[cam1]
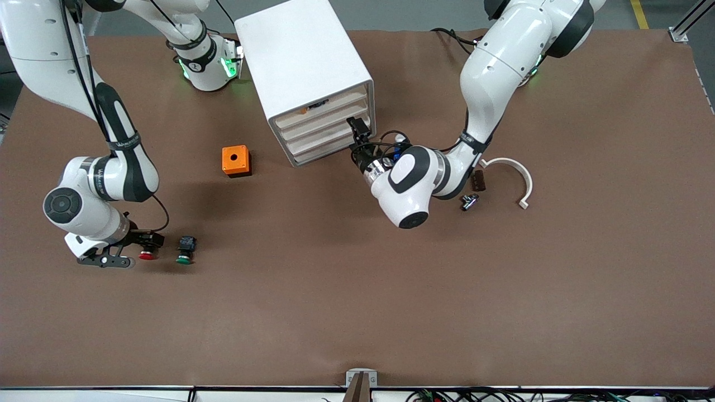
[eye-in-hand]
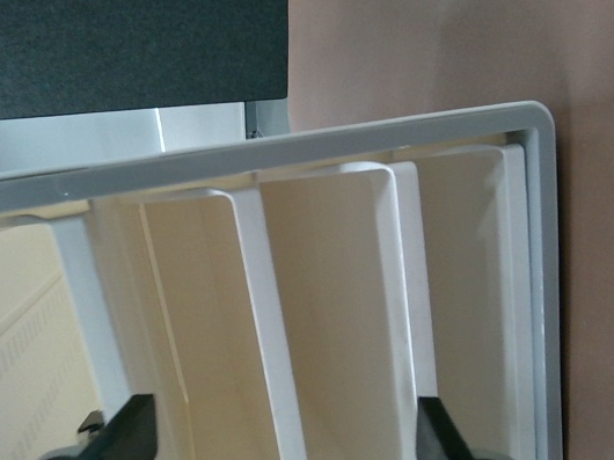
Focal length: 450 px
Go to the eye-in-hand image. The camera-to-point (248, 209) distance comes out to 7 inches.
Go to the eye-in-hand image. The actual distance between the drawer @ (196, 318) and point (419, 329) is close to 16 inches.
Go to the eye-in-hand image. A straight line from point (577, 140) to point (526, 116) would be 1 inch long.
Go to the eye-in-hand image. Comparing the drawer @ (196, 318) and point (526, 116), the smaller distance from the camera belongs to point (526, 116).
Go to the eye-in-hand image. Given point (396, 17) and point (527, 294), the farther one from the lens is point (396, 17).
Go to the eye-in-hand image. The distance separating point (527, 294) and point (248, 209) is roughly 6 inches.
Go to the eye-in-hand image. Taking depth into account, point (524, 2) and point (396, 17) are 5 inches apart.
